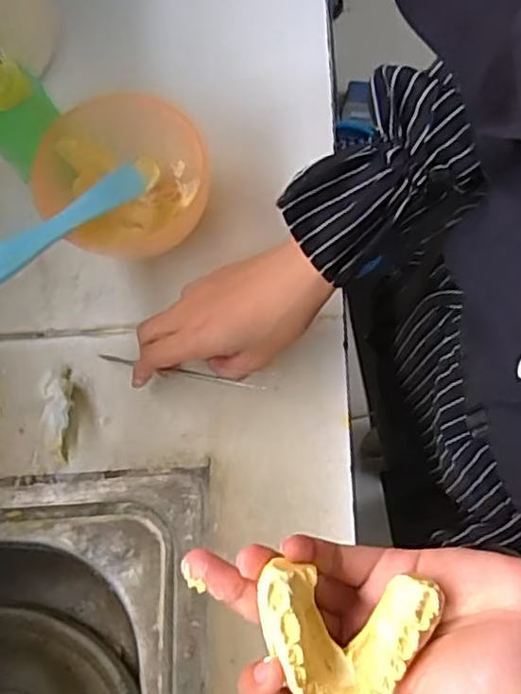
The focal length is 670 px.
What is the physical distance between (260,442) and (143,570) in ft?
0.393

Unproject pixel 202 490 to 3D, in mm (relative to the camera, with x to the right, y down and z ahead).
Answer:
(-38, 102, 492)

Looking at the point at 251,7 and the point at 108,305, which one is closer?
the point at 108,305

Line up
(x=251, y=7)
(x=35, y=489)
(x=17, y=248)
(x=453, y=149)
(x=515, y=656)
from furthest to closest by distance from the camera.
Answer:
(x=251, y=7)
(x=35, y=489)
(x=17, y=248)
(x=453, y=149)
(x=515, y=656)

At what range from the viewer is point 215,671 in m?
0.456

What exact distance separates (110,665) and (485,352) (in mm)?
417

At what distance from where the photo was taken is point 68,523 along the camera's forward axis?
0.508 metres

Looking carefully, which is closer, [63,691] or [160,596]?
[160,596]

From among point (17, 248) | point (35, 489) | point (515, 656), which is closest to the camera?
point (515, 656)

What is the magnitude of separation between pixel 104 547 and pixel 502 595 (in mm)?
320

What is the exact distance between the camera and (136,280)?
1.756 feet

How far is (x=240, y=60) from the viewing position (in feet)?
2.191

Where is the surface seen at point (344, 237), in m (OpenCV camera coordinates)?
(0.052, -0.066, 0.396)

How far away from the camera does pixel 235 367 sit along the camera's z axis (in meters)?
0.459

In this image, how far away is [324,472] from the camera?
487 millimetres

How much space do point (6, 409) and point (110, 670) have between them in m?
0.229

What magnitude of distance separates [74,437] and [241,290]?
18.4 cm

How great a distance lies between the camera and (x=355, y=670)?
0.261 m

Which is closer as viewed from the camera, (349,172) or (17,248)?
(349,172)

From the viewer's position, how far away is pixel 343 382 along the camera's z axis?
0.500 m

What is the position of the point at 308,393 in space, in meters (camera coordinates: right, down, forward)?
(0.038, 0.034, 0.501)

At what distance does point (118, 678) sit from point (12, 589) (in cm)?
11.6

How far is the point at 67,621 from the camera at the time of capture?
1.939 ft
